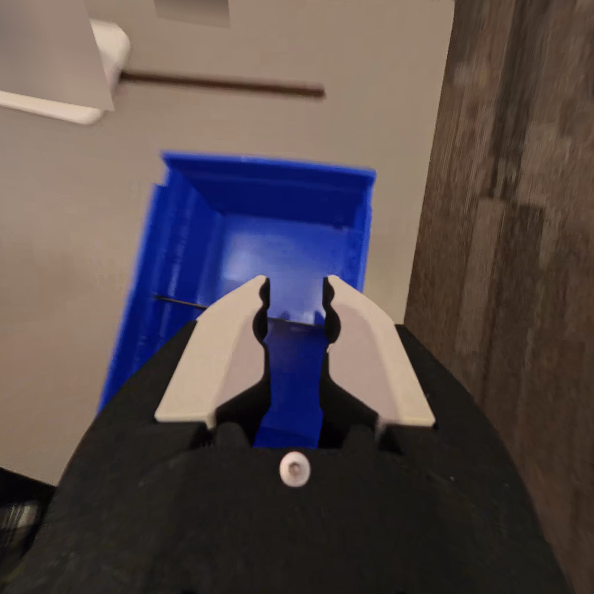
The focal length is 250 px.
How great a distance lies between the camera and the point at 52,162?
0.387 m

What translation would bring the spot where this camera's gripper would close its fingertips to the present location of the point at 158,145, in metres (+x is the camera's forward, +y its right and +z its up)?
(0.227, -0.206, 0.216)

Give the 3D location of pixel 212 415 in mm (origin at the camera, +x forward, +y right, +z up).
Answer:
(62, -21, -30)

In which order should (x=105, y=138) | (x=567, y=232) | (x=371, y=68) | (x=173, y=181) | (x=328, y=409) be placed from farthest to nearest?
1. (x=567, y=232)
2. (x=105, y=138)
3. (x=371, y=68)
4. (x=173, y=181)
5. (x=328, y=409)

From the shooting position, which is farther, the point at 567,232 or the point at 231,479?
the point at 567,232

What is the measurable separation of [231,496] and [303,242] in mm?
302

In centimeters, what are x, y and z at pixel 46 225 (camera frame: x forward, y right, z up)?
(37.4, -37.5, 10.7)

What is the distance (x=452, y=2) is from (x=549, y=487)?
1382 mm

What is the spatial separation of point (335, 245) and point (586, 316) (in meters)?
1.220

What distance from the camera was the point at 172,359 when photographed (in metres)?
0.077

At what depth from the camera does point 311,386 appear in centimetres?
30.3

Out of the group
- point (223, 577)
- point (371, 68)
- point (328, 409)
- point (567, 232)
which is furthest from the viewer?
point (567, 232)

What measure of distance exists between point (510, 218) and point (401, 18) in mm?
986

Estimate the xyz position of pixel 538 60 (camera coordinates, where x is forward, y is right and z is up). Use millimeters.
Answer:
(1082, 1048, 1027)

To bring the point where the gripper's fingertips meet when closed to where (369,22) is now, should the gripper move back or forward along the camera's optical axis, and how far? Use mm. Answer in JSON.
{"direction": "forward", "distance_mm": 213}

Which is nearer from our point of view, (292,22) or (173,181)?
(173,181)

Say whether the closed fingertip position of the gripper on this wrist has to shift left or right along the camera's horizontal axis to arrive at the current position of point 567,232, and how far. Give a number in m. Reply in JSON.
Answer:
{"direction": "right", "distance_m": 1.070}

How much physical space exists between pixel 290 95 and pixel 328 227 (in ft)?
0.678

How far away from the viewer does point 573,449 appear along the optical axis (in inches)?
34.91

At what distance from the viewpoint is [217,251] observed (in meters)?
0.339

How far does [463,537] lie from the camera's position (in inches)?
1.63

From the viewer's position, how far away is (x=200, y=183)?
0.924 feet

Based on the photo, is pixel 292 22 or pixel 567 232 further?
pixel 567 232

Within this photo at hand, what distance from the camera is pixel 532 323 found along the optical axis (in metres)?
0.958

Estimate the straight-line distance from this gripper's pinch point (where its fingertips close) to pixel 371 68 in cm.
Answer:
38.6

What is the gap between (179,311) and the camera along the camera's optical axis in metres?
0.298

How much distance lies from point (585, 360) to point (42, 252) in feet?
5.156
